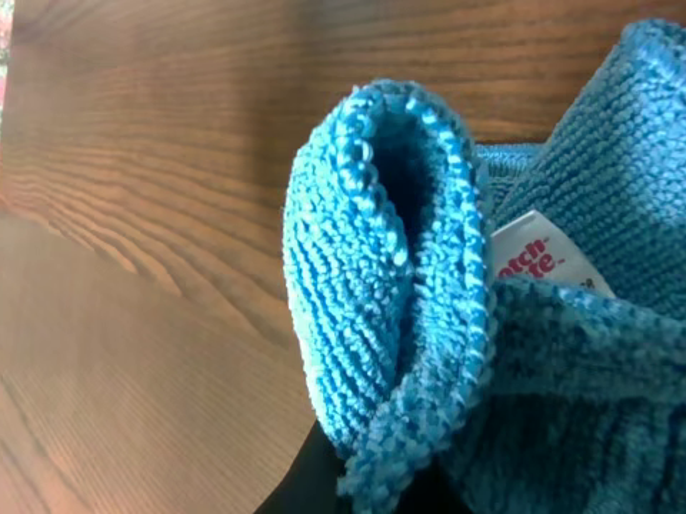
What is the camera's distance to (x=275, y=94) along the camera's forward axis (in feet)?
0.718

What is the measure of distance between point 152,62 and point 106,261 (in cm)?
14.5

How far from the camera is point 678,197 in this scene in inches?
3.83

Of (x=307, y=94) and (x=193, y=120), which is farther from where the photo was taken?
(x=193, y=120)

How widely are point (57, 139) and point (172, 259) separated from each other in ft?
0.846

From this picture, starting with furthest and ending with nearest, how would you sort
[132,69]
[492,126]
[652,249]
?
[132,69]
[492,126]
[652,249]

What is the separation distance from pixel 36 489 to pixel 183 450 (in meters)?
0.277

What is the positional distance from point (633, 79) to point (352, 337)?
8.8 cm

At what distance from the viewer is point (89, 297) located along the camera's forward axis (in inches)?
14.44

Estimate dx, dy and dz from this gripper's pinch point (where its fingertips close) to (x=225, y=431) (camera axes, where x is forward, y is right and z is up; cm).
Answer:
(13.8, -6.3, -5.2)

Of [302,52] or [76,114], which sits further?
[76,114]

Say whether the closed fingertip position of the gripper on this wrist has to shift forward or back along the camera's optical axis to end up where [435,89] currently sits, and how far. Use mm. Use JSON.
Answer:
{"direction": "forward", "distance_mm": 63}

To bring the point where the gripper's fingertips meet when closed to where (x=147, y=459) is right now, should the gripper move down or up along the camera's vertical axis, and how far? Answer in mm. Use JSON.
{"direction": "down", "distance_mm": 89}

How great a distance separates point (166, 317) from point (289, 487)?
0.777ft

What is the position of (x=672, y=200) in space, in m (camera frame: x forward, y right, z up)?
(0.098, 0.073, 0.012)

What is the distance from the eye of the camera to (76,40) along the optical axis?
423mm

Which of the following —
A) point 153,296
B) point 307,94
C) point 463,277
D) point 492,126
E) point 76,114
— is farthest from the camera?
point 76,114

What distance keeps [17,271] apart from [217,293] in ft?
1.299

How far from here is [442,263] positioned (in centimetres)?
7.5

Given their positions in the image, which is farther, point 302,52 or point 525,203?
point 302,52

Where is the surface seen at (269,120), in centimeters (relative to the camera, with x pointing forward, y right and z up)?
(22.1, -3.5, 6.5)

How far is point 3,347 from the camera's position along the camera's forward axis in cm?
53.6

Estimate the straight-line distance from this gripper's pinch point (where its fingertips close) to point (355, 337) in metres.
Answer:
0.028

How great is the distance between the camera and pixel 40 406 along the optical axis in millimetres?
436

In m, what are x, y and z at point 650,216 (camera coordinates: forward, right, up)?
(0.101, 0.069, 0.009)

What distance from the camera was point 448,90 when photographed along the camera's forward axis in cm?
15.4

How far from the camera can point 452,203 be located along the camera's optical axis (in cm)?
7.5
